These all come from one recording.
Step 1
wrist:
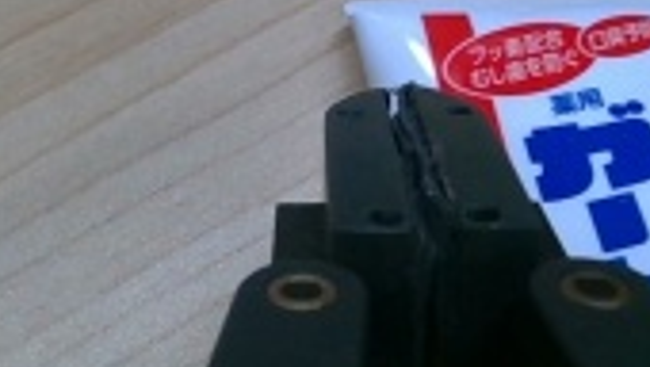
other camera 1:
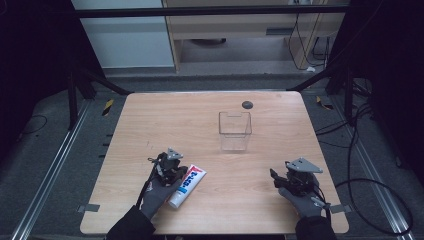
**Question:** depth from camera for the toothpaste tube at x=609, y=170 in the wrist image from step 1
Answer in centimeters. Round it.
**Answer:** About 12 cm.

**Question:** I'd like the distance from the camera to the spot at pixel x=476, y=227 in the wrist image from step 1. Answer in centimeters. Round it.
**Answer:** About 8 cm.

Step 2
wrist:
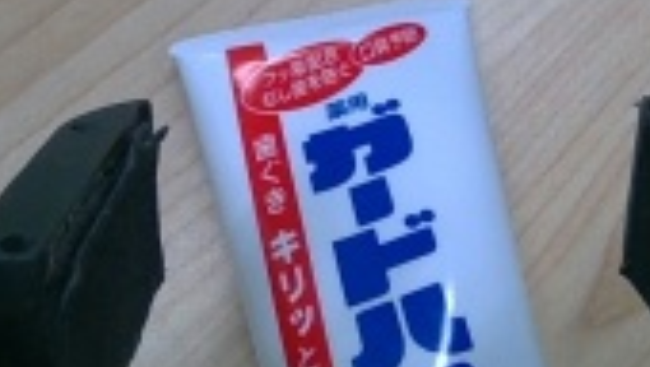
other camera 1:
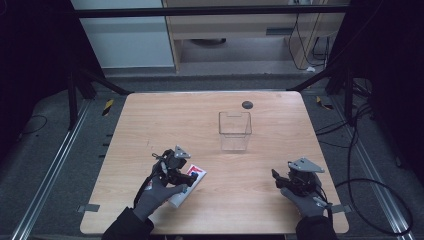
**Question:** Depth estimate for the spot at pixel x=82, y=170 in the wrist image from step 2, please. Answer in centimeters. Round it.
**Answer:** About 8 cm.

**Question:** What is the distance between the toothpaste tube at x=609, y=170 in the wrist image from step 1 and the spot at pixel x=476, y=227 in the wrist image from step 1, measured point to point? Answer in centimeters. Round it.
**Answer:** About 5 cm.

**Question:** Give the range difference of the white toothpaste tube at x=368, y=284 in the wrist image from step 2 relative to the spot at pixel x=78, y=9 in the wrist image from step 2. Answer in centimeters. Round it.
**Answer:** About -3 cm.

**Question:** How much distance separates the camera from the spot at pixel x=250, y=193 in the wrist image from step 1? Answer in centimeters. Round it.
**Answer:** About 13 cm.

